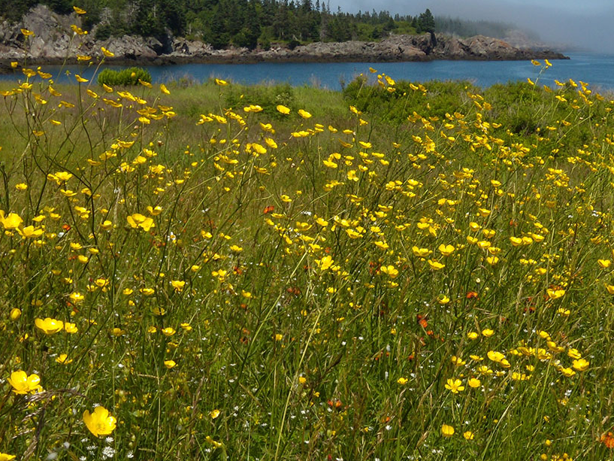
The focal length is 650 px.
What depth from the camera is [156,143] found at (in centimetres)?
400

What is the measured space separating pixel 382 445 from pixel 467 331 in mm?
540

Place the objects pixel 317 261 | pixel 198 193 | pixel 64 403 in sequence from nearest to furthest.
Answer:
pixel 64 403 → pixel 317 261 → pixel 198 193

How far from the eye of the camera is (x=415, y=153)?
4.38m

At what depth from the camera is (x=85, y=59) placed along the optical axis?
9.26 feet

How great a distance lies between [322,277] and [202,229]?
1.04 metres

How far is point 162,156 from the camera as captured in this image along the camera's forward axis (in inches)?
300

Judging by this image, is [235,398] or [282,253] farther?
[282,253]

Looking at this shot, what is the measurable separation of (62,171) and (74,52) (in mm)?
708

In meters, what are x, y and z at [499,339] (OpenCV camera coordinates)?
(0.76, 0.43, 2.51)

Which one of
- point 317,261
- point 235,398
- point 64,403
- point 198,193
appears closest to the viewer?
point 64,403

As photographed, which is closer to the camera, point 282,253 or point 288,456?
point 288,456

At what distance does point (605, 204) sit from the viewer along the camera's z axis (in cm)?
423

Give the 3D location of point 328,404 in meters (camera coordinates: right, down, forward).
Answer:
(0.07, 0.57, 2.17)

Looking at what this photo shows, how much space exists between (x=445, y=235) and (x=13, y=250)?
6.50ft

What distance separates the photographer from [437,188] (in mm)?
3996

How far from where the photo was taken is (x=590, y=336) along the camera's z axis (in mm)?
2692

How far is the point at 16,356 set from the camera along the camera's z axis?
1982 millimetres

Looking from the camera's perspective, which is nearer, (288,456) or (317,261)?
(288,456)

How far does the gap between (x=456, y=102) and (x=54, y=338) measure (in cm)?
1278

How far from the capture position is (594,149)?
17.4ft

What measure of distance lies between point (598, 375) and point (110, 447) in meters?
1.71

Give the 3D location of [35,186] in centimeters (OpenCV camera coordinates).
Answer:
(-222, -37, 568)
